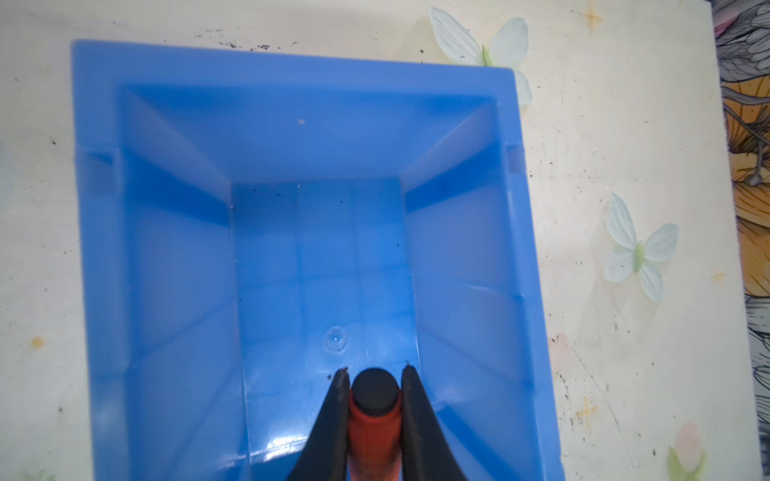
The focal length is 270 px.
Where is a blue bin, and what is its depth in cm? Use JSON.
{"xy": [306, 216], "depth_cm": 19.6}
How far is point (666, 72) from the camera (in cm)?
31.1
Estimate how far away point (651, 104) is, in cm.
30.1
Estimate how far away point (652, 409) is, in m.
0.27
